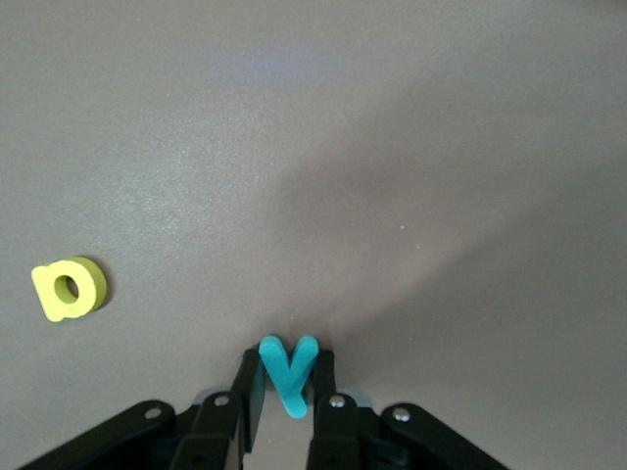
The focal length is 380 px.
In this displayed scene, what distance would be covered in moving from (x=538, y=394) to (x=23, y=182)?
0.23m

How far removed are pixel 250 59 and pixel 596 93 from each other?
0.409 feet

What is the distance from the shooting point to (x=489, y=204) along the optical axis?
0.14 metres

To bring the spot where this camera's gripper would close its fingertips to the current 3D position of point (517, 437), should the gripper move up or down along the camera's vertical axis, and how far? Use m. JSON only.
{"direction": "down", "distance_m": 0.023}

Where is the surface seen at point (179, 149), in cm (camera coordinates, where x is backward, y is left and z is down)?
(-14.8, 5.3, -3.4)

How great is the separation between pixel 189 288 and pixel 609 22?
18.2 cm

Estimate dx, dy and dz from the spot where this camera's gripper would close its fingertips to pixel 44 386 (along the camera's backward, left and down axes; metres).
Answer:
(-0.006, 0.112, 0.008)

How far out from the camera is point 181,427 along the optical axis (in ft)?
0.37

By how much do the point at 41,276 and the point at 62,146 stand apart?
2.10 inches

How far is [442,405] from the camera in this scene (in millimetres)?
155

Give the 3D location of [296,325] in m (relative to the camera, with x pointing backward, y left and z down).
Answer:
(-0.155, 0.008, 0.036)

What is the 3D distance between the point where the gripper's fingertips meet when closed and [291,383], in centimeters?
1.3

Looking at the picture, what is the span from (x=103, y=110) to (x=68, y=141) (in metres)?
0.02

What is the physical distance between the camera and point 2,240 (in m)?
0.16

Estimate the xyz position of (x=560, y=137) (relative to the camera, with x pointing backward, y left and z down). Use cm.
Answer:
(-13.6, -8.9, -3.6)

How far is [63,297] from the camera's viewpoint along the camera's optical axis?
156 mm

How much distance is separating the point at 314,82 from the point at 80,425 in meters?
0.18

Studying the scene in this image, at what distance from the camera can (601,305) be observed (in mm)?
144

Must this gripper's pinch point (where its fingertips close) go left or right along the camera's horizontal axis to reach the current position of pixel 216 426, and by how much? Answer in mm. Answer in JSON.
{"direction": "left", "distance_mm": 17}

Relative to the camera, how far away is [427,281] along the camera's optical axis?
0.15m

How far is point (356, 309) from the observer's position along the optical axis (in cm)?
15.2

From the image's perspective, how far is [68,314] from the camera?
15.4 centimetres
